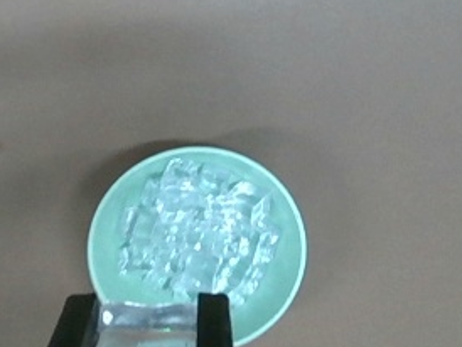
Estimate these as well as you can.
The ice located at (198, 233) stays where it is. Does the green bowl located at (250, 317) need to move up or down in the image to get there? up
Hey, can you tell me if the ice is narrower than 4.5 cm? No.
